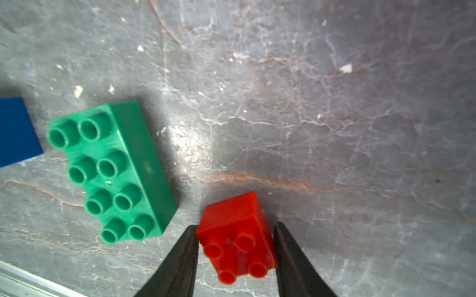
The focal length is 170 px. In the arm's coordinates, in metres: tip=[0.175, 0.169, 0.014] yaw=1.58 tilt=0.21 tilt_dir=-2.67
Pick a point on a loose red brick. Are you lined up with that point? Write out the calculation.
Loose red brick: pixel (235, 244)
Going straight down, the gripper lands at: (235, 239)
Offset right in the image ≈ 0.001 m
Offset up in the image ≈ 0.014 m, after correcting for the viewing angle (in raw pixels, the point is below the landing spot)
Image right, in the arm's axes = (cos(yaw), sin(yaw)) = (cos(1.58), sin(1.58)) = (-0.009, 1.000)
Image up, in the arm's axes = (-sin(yaw), cos(yaw)) = (-1.000, -0.009)
Move = offset right × image right + offset up × image up = 0.001 × (-0.009, 1.000) + 0.014 × (-1.000, -0.009) = (-0.014, 0.001) m
Target = tip + move = (0.175, 0.169) + (-0.014, 0.001) = (0.161, 0.170) m
Distance to move = √((-0.014)² + 0.001²) = 0.014 m
Lined up (within 0.02 m)? 0.014 < 0.02, so yes
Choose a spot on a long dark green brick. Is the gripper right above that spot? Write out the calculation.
Long dark green brick: pixel (113, 169)
Going straight down, the gripper lands at: (235, 239)
Offset right in the image ≈ -0.055 m
Offset up in the image ≈ 0.045 m
Image right, in the arm's axes = (cos(yaw), sin(yaw)) = (cos(1.58), sin(1.58)) = (-0.009, 1.000)
Image up, in the arm's axes = (-sin(yaw), cos(yaw)) = (-1.000, -0.009)
Move = offset right × image right + offset up × image up = -0.055 × (-0.009, 1.000) + 0.045 × (-1.000, -0.009) = (-0.045, -0.055) m
Target = tip + move = (0.175, 0.169) + (-0.045, -0.055) = (0.130, 0.114) m
Distance to move = √((-0.045)² + (-0.055)²) = 0.071 m
Lined up (within 0.02 m)? 0.071 ≥ 0.02, so no
